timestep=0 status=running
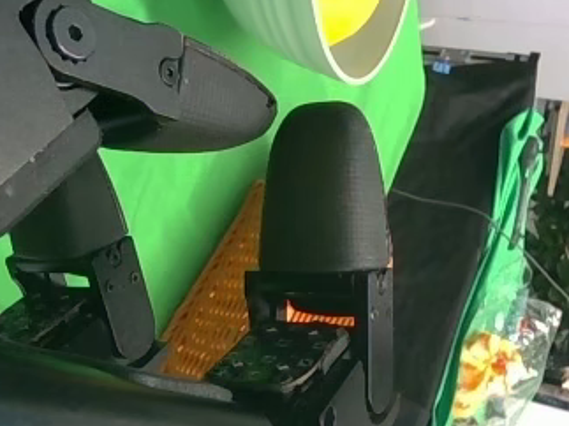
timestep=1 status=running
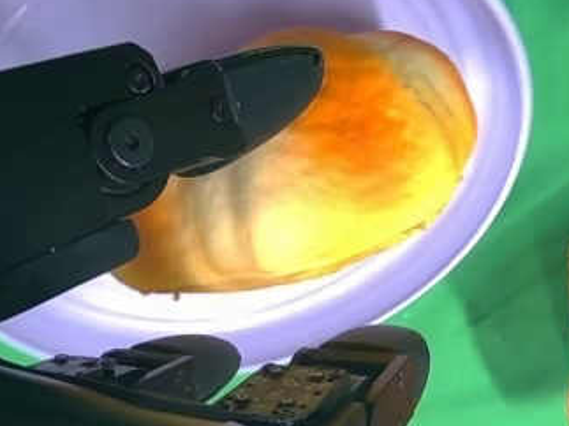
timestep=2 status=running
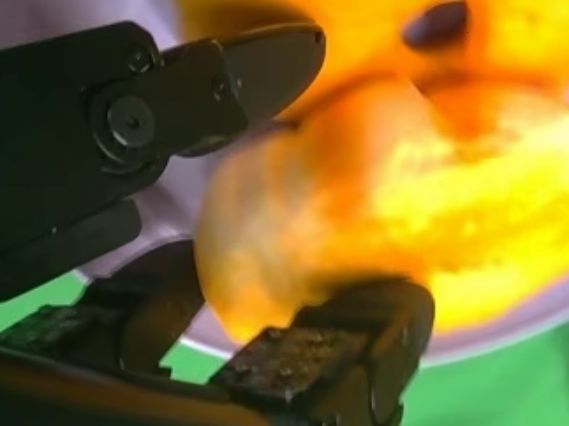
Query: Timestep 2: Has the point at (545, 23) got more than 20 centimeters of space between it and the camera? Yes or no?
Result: no
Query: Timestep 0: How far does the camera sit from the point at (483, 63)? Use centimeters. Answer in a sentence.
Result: The point at (483, 63) appears at a camera distance of 131.2 centimeters.
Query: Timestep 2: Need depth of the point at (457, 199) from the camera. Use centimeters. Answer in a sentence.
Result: The point at (457, 199) lies at roughly 12.3 centimeters from the camera.
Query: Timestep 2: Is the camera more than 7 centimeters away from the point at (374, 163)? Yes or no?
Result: yes
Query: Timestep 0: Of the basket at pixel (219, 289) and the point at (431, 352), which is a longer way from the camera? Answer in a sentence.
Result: In terms of distance to the camera, between the basket at pixel (219, 289) and the point at (431, 352) the larger belongs to the point at (431, 352).
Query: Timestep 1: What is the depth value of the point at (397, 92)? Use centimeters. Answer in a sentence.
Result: Seen from the camera, the point at (397, 92) lies at a depth of 16.3 centimeters.
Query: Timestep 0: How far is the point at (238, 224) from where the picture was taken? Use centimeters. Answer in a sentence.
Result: The point at (238, 224) lies at roughly 50.3 centimeters from the camera.
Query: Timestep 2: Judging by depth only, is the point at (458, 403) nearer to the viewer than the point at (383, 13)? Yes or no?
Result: no
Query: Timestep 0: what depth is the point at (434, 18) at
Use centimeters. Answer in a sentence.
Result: From the lens, the point at (434, 18) is about 262.1 centimeters away.
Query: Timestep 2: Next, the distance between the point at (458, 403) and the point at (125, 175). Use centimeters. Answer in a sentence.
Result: Measured point to point, the point at (458, 403) and the point at (125, 175) are 22.6 centimeters apart.
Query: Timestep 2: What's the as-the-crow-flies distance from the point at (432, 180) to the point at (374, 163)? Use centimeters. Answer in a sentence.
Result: Measured point to point, the point at (432, 180) and the point at (374, 163) are 1.1 centimeters apart.
